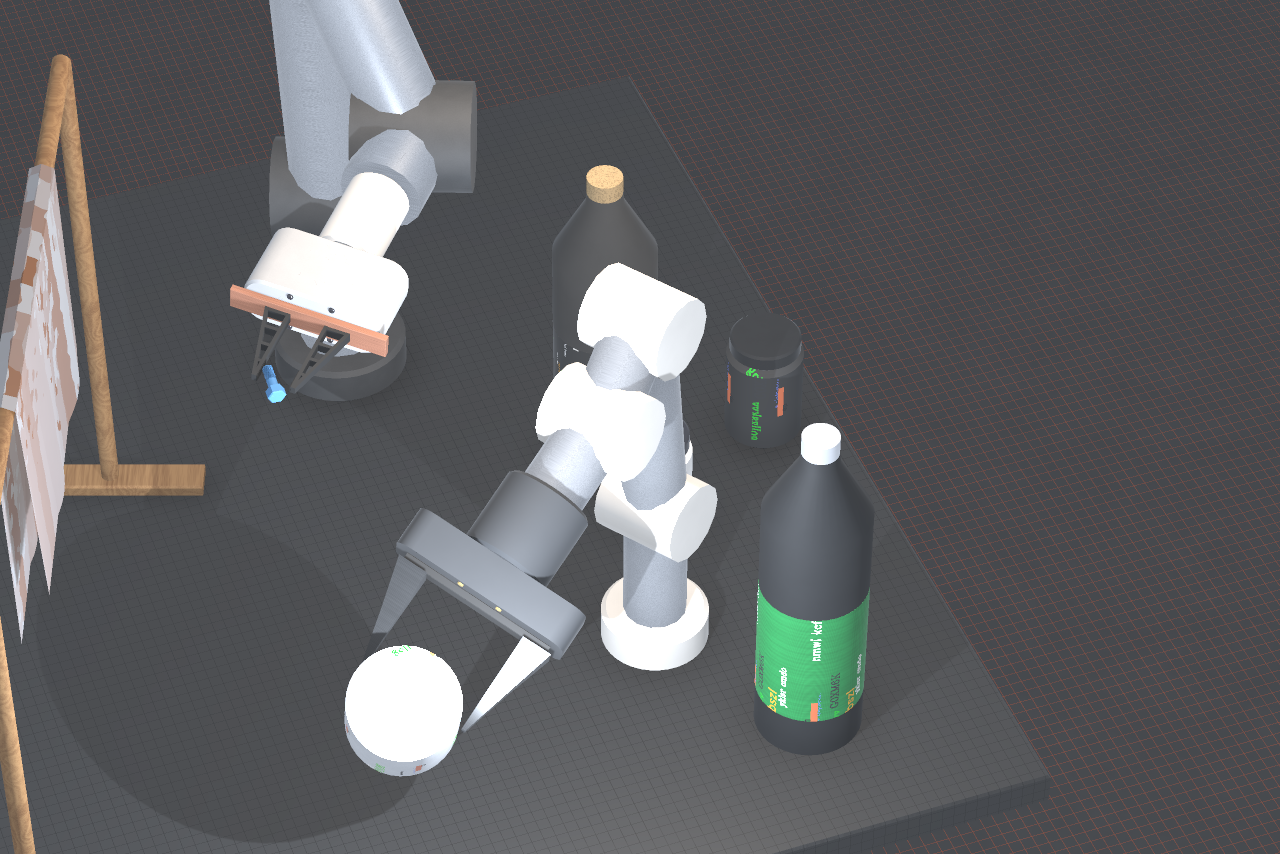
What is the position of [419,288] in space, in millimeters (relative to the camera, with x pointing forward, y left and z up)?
(3653, 200, 126)

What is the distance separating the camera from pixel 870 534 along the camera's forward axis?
310.8 cm

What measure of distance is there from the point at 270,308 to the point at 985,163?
7.023 feet

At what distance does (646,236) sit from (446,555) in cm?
43.4

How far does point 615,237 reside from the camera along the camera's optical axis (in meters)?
3.296

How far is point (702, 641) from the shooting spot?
3.313 m

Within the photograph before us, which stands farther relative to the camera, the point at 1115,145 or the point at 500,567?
the point at 1115,145

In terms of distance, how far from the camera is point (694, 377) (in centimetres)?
356.8

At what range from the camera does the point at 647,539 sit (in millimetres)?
3211

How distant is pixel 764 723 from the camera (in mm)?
3243

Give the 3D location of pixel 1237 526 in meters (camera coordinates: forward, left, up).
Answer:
(4.600, -0.682, -0.114)

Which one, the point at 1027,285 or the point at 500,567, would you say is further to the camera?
the point at 1027,285

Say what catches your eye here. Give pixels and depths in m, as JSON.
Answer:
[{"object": "jar", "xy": [403, 710], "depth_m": 2.953}]

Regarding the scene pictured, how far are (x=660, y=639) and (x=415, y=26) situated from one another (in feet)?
6.985

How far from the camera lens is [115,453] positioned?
343.6cm

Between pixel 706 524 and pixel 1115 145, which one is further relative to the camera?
pixel 1115 145

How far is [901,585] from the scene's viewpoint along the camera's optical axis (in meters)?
3.381

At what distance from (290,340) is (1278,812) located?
1.323m
